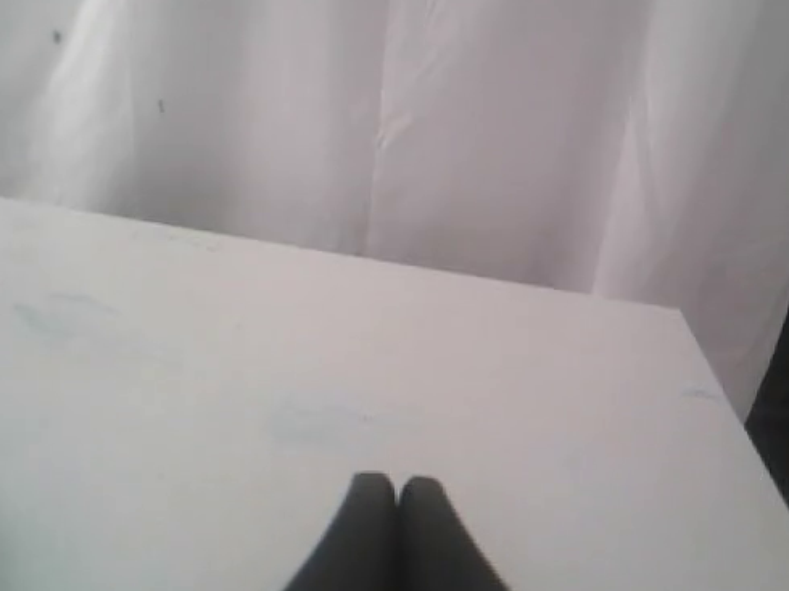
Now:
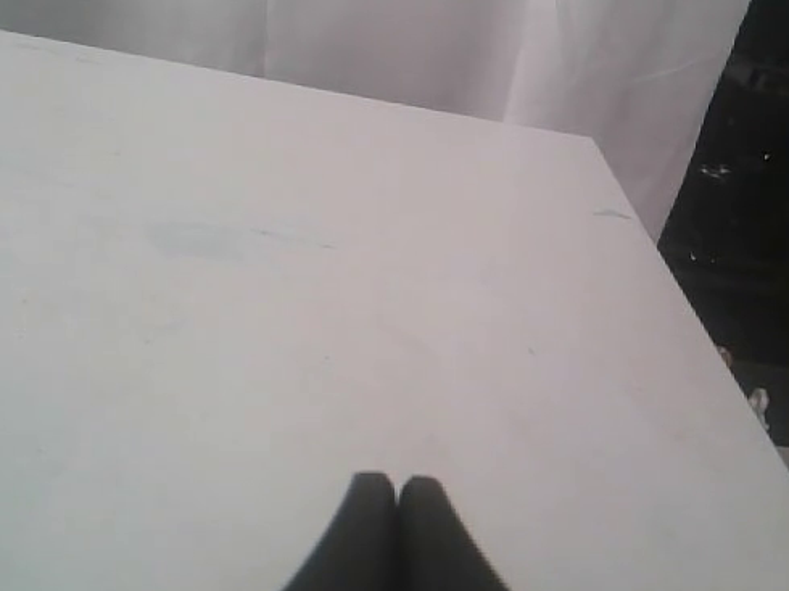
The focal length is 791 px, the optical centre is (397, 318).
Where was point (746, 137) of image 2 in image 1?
out of view
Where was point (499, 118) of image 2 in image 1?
[589, 289]
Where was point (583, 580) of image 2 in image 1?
out of view
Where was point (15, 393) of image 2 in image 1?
[153, 590]
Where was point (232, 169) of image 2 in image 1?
[340, 354]
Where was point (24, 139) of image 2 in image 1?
[163, 329]
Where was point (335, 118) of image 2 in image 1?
[433, 297]
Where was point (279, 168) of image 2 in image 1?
[382, 351]
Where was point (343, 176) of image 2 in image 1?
[440, 358]
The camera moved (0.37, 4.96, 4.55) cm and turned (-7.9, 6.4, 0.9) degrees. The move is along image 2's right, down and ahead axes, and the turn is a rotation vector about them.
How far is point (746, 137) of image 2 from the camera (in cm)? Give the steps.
Same point in image 1: out of view, so can't triangulate
Depth ≈ 212.1 cm
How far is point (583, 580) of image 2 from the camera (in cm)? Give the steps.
Same point in image 1: out of view, so can't triangulate
Depth ≈ 32.4 cm
